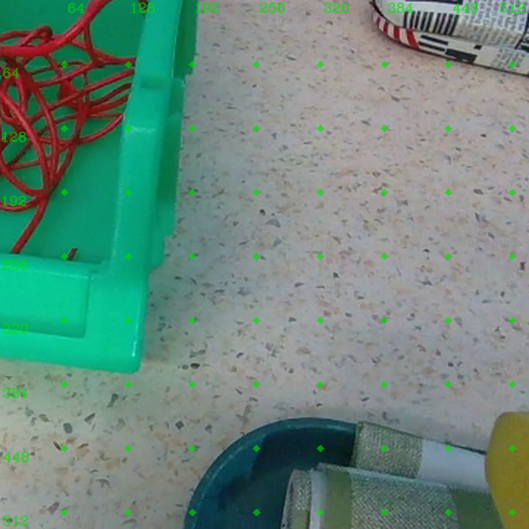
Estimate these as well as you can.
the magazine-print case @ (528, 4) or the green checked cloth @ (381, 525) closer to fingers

For the magazine-print case @ (528, 4) versus the green checked cloth @ (381, 525), the item nearer the tool tip is the green checked cloth.

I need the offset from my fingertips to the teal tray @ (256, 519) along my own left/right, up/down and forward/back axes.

To land the fingertips on the teal tray @ (256, 519), translate the gripper 1.5 cm right, 6.2 cm down and 3.3 cm forward.

